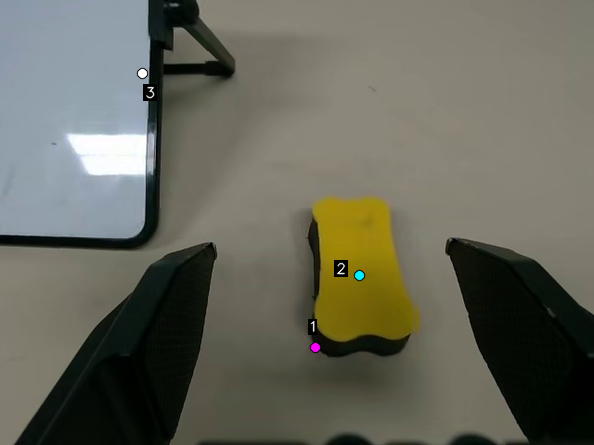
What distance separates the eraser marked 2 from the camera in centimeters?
15.2 centimetres
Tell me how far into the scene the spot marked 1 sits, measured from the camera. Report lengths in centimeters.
16.0 centimetres
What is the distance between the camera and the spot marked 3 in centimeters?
17.6 centimetres
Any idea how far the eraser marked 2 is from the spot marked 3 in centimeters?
14.0 centimetres
